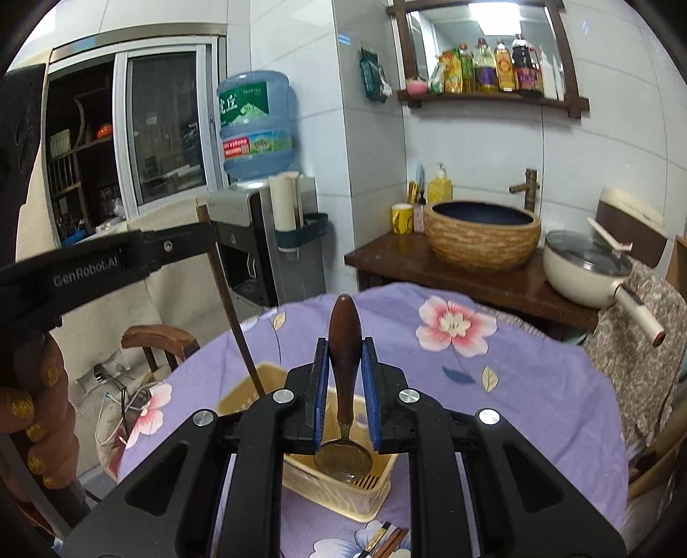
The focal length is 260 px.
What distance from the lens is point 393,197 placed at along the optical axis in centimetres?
104.4

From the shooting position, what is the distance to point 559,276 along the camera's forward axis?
0.481 m

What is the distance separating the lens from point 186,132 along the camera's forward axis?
2.810 feet

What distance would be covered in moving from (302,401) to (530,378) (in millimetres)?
406

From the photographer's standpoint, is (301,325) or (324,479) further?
(301,325)

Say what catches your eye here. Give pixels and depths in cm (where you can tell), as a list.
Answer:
- wooden-handled brass spoon (343,433)
- purple floral tablecloth (515,377): 33.0 cm
- mirror (481,25)
- pan lid (588,252)

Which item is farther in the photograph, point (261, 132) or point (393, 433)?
point (261, 132)

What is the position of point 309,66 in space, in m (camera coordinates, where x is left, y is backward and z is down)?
(0.116, -0.698, -0.728)

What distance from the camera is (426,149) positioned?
0.980 m

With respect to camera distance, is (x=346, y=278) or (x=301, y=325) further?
(x=346, y=278)

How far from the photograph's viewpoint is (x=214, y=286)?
103.2 centimetres

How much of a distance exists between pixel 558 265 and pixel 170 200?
50.17 inches

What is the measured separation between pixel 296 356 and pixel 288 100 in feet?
2.735

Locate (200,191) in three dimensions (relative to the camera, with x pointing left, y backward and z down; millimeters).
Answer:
(583, -931, -350)

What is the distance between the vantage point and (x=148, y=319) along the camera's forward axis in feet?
2.688

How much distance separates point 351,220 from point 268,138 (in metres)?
0.393

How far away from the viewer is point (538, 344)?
1.189ft

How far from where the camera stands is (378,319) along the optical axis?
50.4 centimetres
